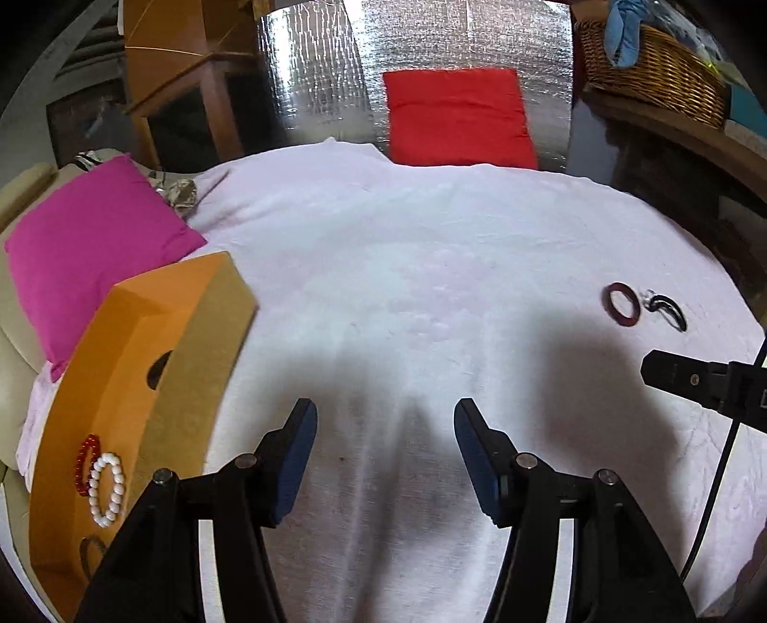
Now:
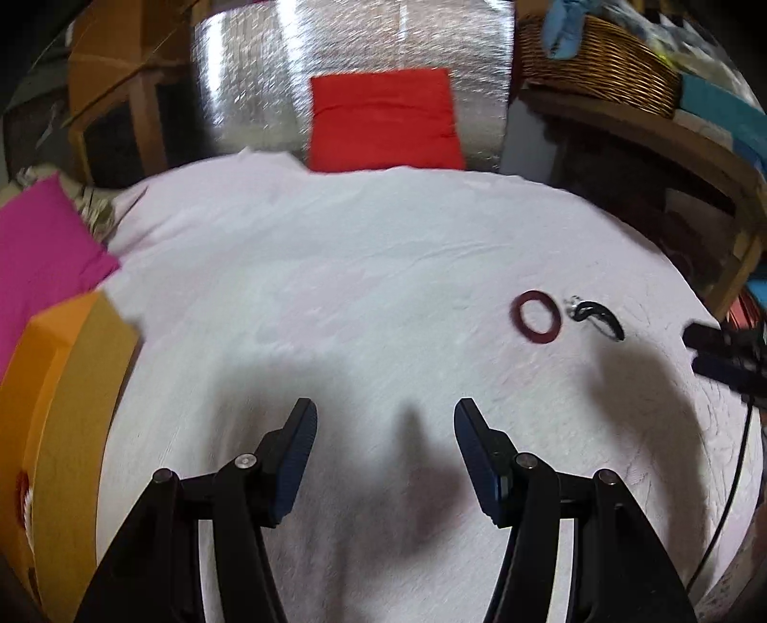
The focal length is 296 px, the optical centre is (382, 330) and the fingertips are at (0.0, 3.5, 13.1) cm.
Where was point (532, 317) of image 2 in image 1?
[618, 304]
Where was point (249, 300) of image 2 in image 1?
[371, 276]
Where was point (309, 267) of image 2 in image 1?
[426, 250]
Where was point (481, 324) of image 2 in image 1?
[582, 307]
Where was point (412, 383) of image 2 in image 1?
[534, 355]
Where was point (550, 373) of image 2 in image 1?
[635, 351]
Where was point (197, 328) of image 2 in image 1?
[317, 300]
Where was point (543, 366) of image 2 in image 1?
[629, 346]
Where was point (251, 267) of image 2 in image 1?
[364, 247]
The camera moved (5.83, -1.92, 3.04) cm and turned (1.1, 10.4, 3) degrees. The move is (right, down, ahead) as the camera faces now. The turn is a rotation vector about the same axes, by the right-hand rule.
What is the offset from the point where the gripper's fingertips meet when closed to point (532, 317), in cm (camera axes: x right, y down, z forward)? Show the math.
In image 1: (618, 304)
Lens distortion: too large to triangulate
Depth ≈ 22.1 cm
Right of the camera ≈ 12.3 cm
Down from the camera ≈ -1.1 cm
Offset = (right, down, depth) - fingertips = (12.3, -1.1, 22.1) - (0.0, 3.5, 13.1) = (12.3, -4.6, 9.0) cm
Between the fingers? no
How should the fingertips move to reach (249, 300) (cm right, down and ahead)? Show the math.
In image 1: (371, 276)
Lens distortion: too large to triangulate
Depth ≈ 24.8 cm
Right of the camera ≈ -12.0 cm
Down from the camera ≈ -2.7 cm
Offset = (right, down, depth) - fingertips = (-12.0, -2.7, 24.8) - (0.0, 3.5, 13.1) = (-12.0, -6.2, 11.7) cm
Between the fingers? no
